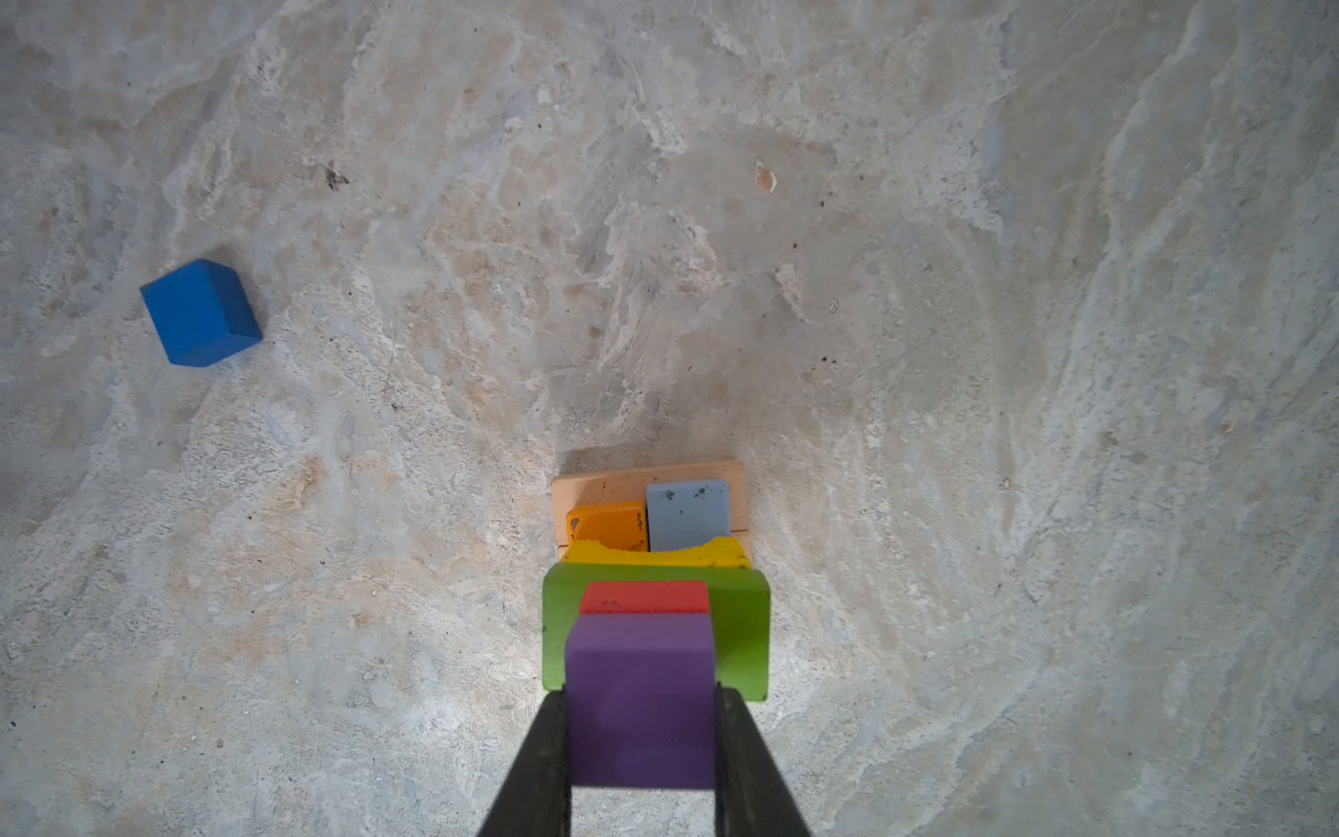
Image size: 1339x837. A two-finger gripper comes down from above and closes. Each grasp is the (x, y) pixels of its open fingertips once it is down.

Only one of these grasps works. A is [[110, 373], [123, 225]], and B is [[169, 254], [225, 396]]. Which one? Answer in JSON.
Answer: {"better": "B", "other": "misses"}

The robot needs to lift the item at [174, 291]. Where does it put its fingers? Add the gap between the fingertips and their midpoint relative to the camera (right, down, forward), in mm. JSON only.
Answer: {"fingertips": [[200, 398], [216, 234]], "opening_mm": 64, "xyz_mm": [-183, -52, 196]}

